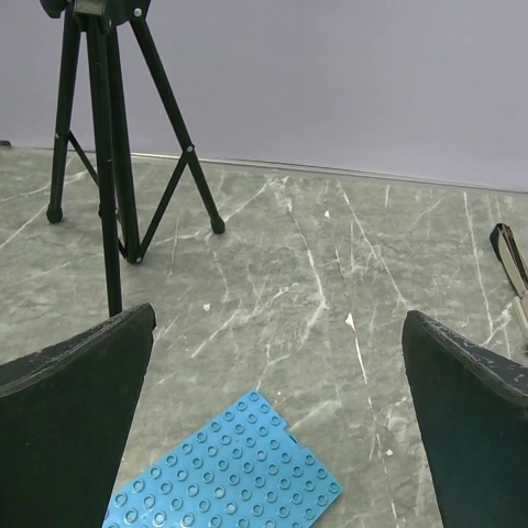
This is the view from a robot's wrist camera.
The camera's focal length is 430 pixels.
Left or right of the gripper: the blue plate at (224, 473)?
left
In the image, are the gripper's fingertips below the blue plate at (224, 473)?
no
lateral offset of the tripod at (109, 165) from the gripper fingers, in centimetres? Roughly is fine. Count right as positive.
-15
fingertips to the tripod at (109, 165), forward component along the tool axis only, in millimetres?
212
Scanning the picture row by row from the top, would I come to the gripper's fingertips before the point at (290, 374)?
yes
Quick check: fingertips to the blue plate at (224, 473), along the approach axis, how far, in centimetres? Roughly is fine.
2
